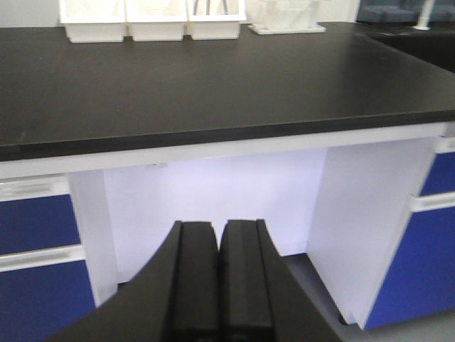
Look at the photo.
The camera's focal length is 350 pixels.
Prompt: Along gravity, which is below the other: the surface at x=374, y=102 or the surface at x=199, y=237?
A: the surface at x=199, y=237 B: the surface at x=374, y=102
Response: B

